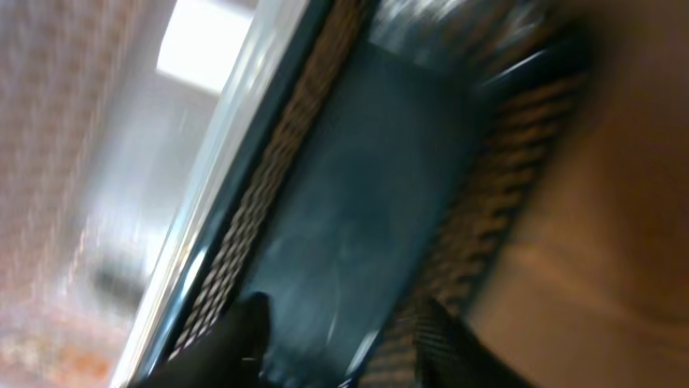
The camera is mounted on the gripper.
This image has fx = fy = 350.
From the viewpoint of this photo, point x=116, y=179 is 25.4 cm away.
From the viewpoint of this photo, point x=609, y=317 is 24.7 cm away.
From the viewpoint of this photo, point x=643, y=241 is 24.3 cm away.
